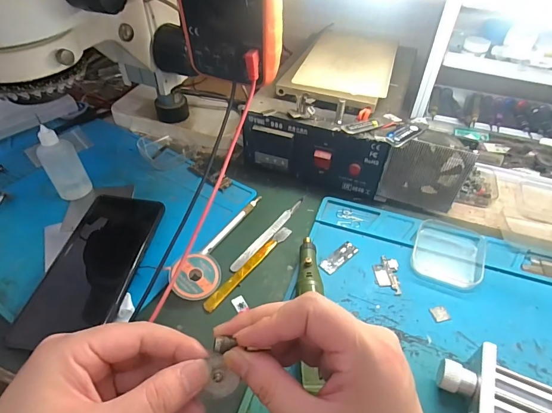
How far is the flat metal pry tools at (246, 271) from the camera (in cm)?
34.3
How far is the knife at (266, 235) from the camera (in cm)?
37.3
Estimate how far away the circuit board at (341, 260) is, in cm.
34.8
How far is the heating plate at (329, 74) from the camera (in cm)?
44.6
